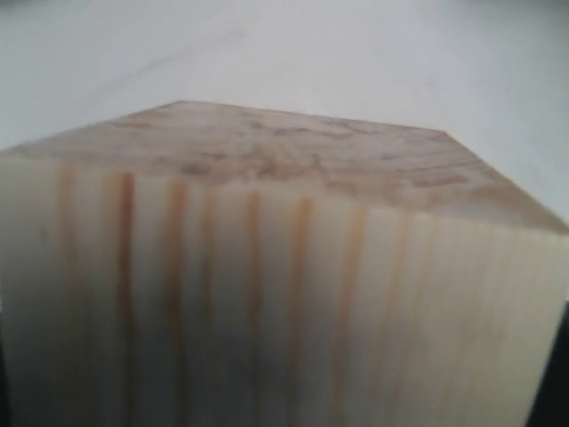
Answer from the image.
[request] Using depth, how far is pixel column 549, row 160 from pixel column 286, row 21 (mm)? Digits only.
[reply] 82
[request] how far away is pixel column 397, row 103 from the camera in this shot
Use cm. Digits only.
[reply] 12.3
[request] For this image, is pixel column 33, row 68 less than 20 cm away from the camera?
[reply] yes
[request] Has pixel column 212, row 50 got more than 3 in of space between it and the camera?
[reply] yes
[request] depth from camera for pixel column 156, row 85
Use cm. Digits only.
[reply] 13.2
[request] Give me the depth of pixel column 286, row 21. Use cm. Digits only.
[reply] 12.2
